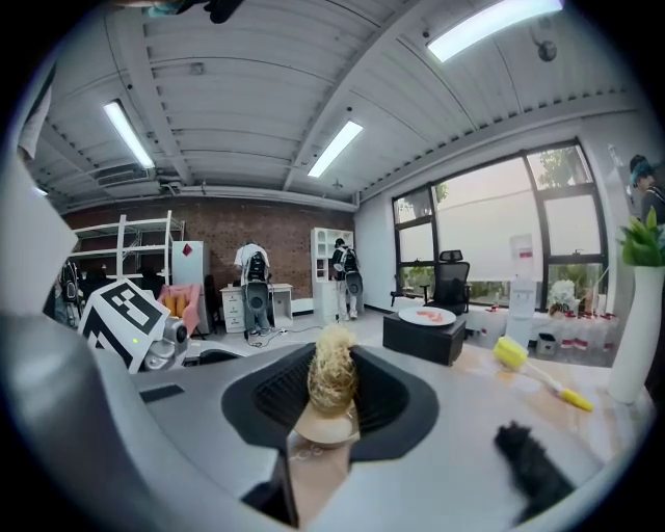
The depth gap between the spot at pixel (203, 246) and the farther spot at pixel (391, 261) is four feet.
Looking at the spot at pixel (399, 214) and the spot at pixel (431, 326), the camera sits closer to the spot at pixel (431, 326).
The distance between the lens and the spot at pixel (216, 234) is nine feet.
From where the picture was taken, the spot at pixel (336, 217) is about thirteen feet away.
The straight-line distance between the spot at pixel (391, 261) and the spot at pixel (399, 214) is four feet.
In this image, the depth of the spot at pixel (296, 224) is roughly eleven feet.
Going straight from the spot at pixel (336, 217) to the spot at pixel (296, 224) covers four feet.
